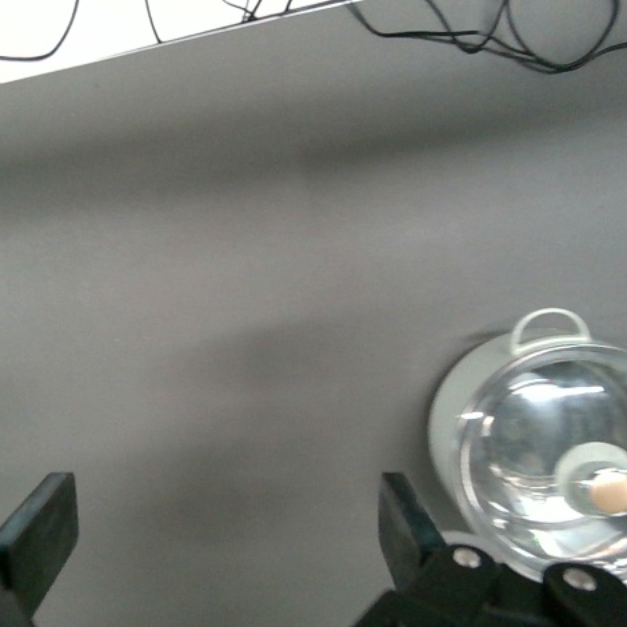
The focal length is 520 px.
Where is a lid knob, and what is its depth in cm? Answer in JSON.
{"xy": [616, 491], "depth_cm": 43.0}
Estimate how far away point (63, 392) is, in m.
0.713
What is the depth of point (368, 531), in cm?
65.8
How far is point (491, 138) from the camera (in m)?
0.614
